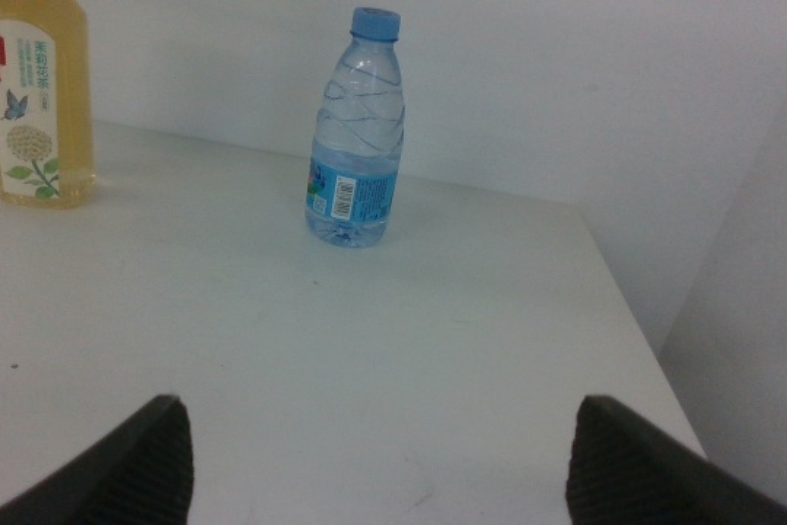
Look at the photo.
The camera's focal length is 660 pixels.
After going 50 cm forward, am I still short of the tea bottle?

No.

For the fingers to point straight at the tea bottle, how much horizontal and vertical travel is needed? Answer in centimetres.

21.5 cm to the left / 1.5 cm up.

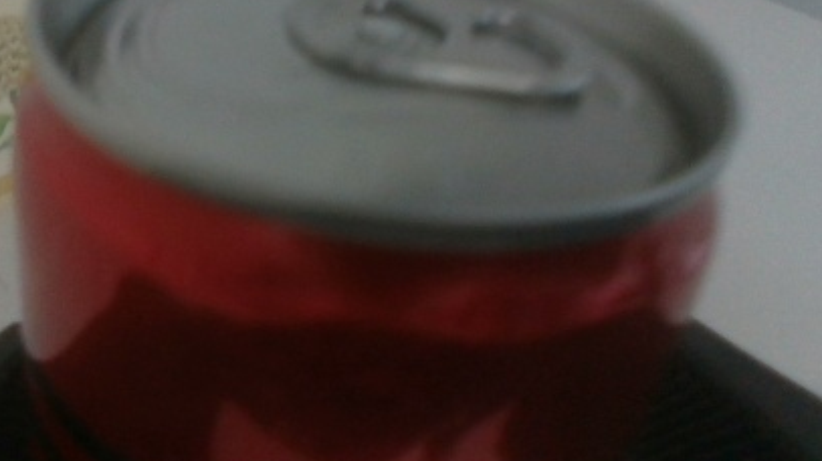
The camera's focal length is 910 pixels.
After going 8 cm forward, am I still short of the can at pixel (x=362, y=225)?

Yes.

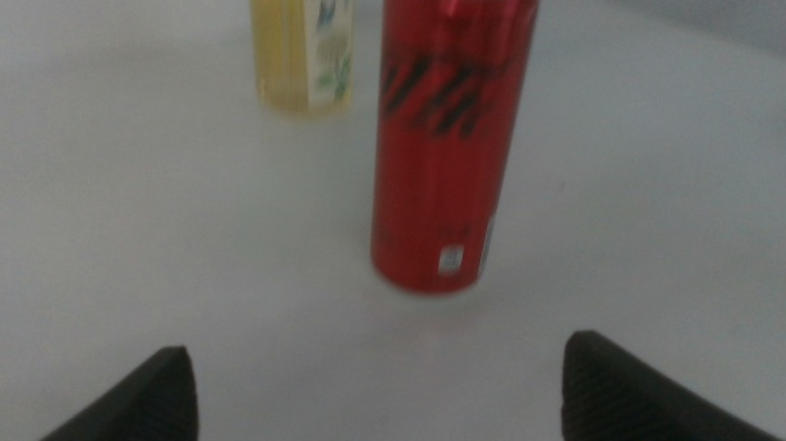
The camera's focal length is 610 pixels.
After going 29 cm forward, am I still short of the can?

No.

